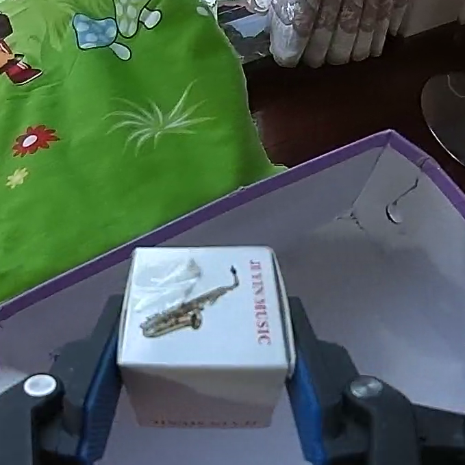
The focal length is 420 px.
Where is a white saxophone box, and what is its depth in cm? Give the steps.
Pixel: (206, 318)
Edges: (119, 336), (294, 336)
Apparent size = 294 − 119 = 175 px
True size ≈ 4.3 cm
Depth = focal length × true size / apparent size = 420 × 4.3 / 175 = 10.3 cm
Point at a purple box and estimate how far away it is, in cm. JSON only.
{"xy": [405, 216], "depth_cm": 30.7}
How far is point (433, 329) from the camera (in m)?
0.298
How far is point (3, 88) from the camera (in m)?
0.322
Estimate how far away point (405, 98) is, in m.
1.109
